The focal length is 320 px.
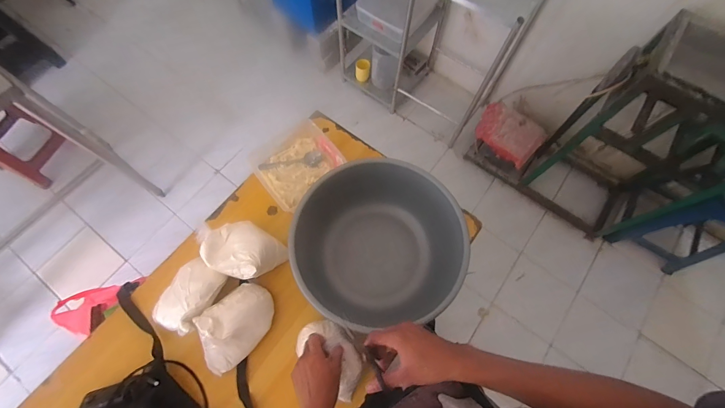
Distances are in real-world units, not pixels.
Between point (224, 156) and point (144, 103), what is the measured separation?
0.681 meters

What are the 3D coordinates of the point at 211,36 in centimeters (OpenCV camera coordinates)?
(-97.0, -107.6, 203.5)

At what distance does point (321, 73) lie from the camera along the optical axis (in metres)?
1.828

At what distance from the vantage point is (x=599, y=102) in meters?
1.256

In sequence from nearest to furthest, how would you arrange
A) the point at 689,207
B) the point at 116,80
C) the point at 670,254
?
the point at 689,207 → the point at 670,254 → the point at 116,80

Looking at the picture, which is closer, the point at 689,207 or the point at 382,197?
the point at 382,197

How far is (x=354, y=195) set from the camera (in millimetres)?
820

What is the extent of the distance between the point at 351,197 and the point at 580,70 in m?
1.257

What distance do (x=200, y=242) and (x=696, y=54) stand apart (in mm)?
1498

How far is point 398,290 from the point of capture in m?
0.801

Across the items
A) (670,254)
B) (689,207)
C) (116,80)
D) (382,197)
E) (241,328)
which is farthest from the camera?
(116,80)

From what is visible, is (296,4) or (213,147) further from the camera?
(213,147)

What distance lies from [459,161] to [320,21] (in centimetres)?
104.3

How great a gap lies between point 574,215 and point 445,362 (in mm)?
1541

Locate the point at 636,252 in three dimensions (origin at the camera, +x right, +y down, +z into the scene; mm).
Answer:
(1353, 239, 1569)

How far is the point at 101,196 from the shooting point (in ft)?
5.384

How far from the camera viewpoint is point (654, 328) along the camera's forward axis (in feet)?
4.961

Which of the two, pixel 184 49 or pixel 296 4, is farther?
pixel 184 49

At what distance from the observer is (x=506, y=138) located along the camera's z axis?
4.847ft

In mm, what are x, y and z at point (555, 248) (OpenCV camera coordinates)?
(985, 227, 1616)

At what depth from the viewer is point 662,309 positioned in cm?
153.6

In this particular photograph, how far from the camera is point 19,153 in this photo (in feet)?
5.093

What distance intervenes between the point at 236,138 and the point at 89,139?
2.157 ft
